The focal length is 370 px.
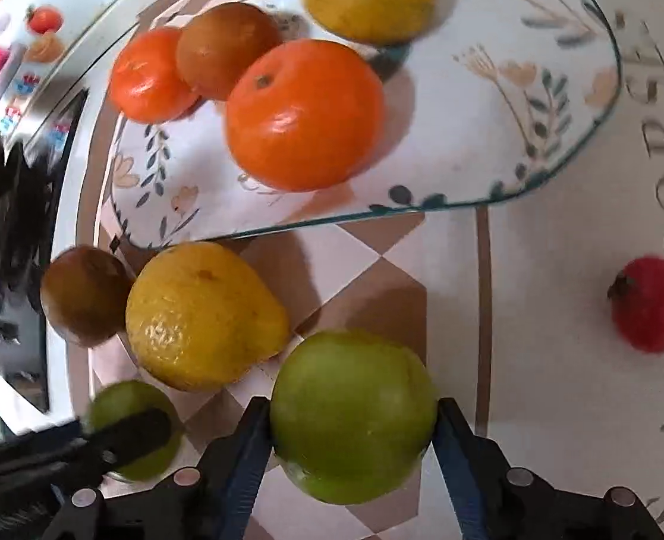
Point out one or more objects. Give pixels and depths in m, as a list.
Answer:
- rounder green fruit (353, 413): 0.093 m

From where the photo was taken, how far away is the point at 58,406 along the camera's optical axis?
0.949 ft

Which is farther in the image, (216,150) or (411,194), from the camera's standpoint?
(216,150)

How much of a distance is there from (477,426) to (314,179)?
107mm

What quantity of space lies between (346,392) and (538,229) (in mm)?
90

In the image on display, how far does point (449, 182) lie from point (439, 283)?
3.9 cm

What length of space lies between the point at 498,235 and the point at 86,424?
0.21m

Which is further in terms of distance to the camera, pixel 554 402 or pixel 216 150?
pixel 216 150

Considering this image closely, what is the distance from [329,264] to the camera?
157mm

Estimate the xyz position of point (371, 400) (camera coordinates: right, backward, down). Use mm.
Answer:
(10, -94, 35)

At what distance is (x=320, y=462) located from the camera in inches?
3.71

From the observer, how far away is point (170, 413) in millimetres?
159

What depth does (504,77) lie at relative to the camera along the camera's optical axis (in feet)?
0.40

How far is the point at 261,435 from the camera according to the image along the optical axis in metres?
0.10

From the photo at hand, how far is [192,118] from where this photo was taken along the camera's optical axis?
0.682ft

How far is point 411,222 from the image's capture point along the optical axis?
14.2 cm

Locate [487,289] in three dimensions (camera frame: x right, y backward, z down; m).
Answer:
(0.056, -0.125, 0.006)
